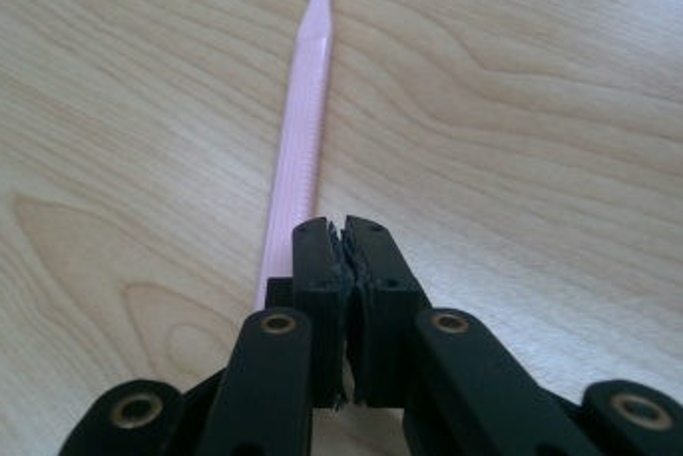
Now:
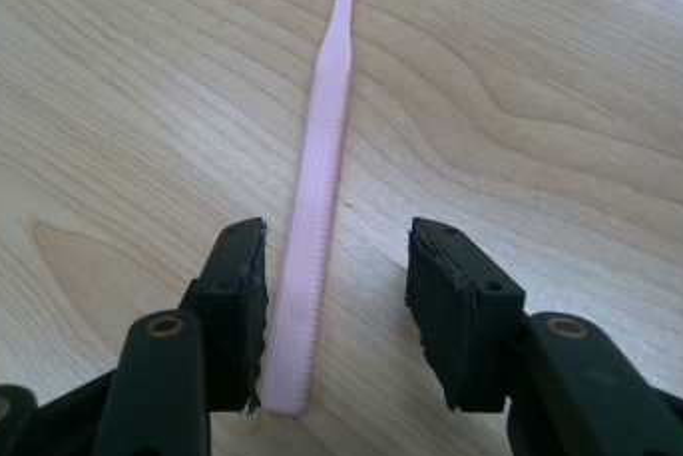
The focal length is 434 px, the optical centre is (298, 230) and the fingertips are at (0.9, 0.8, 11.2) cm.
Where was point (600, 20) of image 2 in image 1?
out of view
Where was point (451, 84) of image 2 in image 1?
[431, 48]
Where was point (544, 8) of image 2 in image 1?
out of view
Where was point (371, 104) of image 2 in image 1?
[353, 70]
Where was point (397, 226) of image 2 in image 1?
[383, 178]
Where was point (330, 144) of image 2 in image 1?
[311, 105]
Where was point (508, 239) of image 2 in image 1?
[498, 184]
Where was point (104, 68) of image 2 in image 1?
[94, 55]
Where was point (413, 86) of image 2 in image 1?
[394, 52]
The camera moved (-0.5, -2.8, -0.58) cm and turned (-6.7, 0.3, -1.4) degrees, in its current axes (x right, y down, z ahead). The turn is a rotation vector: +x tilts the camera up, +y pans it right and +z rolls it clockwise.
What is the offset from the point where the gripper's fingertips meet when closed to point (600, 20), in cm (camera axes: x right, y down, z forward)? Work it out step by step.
Match in image 1: out of view, so can't triangulate
Depth ≈ 13.9 cm
Right of the camera = (x − centre x) × depth ÷ focal length = (600 − 298) × 13.9 ÷ 434 = 9.7 cm
Down from the camera = (y − centre y) × depth ÷ focal length = (20 − 230) × 13.9 ÷ 434 = -6.7 cm
From the fingertips = (right, down, depth) − fingertips = (9.7, -6.7, 13.9) − (0.9, 0.8, 11.2) = (8.8, -7.5, 2.7) cm
Between the fingers? no
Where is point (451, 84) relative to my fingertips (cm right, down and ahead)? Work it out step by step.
Match in image 1: (431, 48)
Lens distortion: small
With the camera's turn undone = (431, 48) rotated by (6.7, -0.3, 1.4) degrees = (442, -11)
Parallax in y = -11 − 84 = -95 px
Pixels from centre = -11 − 230 = -241 px
Depth = (focal length × move down − pixels from centre × move ahead) ÷ parallax = (434 × (-2.8) − (-241) × (-0.58)) ÷ (-95) = (-1215.2 − 139.78) ÷ (-95) = -1354.98 ÷ (-95) = 14.3 cm
Right of the camera = (x − centre x) × depth ÷ focal length = (451 − 298) × 14.3 ÷ 434 = 5.0 cm
Down from the camera = (y − centre y) × depth ÷ focal length = (84 − 230) × 14.3 ÷ 434 = -4.8 cm
From the fingertips = (right, down, depth) − fingertips = (5.0, -4.8, 14.3) − (0.9, 0.8, 11.2) = (4.1, -5.6, 3.1) cm
Between the fingers? no
